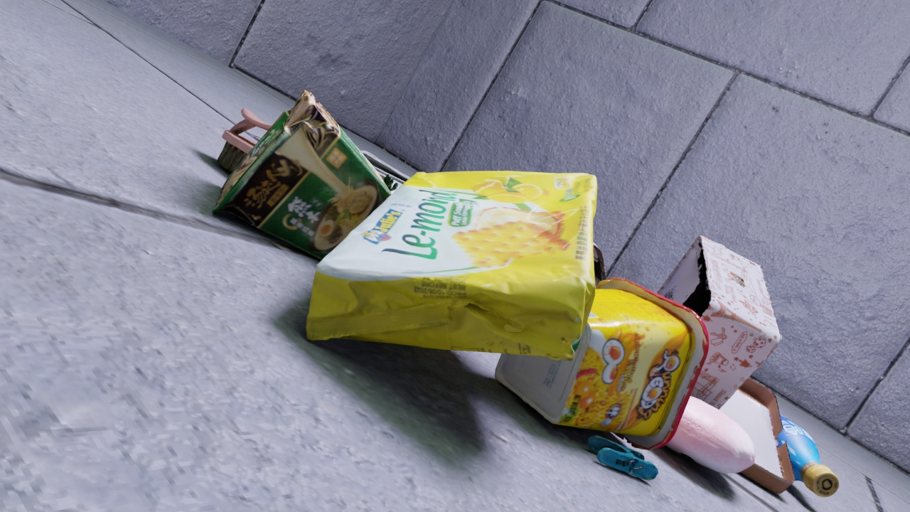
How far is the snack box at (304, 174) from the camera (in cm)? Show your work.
Endpoints: (213, 212), (322, 104)
Actual size ≈ 12.9 cm
Size in pixels = √((322 − 213)² + (212 − 104)²) = 153 px
Focal length ≈ 650 px
Depth = focal length × actual size / size in pixels = 650 × 12.9 / 153 = 54.8 cm
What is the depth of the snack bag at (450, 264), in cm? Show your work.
Endpoints: (316, 267), (594, 289)
Actual size ≈ 19.2 cm
Size in pixels = √((594 − 316)² + (289 − 267)²) = 279 px
Depth = focal length × actual size / size in pixels = 650 × 19.2 / 279 = 44.7 cm
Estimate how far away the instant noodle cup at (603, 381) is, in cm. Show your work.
Endpoints: (500, 356), (676, 432)
Actual size ≈ 14.5 cm
Size in pixels = √((676 − 500)² + (432 − 356)²) = 192 px
Depth = focal length × actual size / size in pixels = 650 × 14.5 / 192 = 49.1 cm
